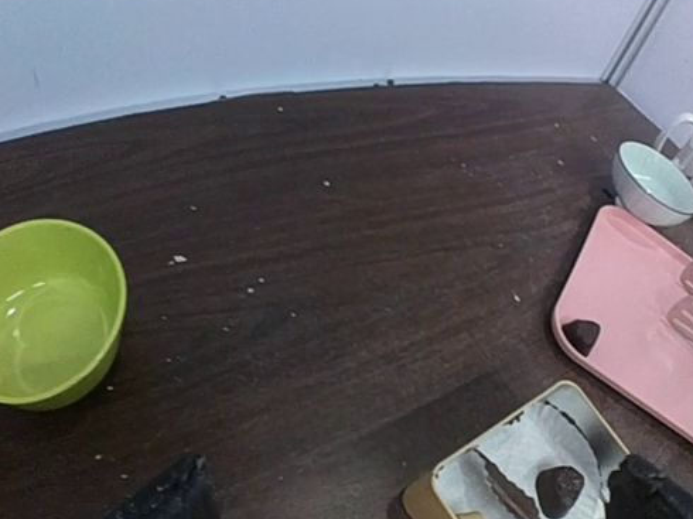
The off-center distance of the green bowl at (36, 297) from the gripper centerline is 23.0 cm to the left.
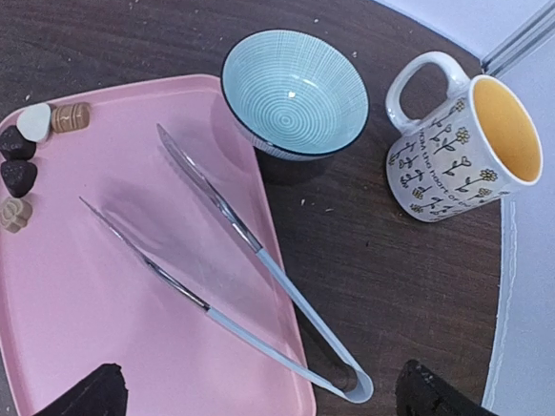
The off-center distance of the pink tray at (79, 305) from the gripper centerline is 12.8 cm to the left.
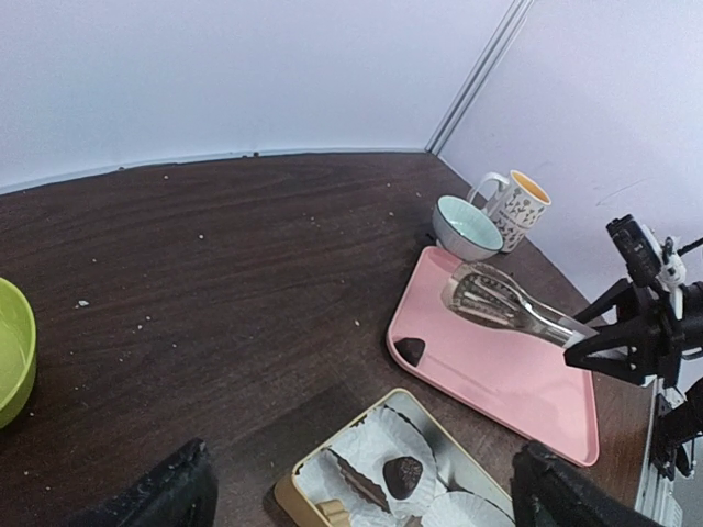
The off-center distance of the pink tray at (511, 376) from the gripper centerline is 17.1 cm to the right.
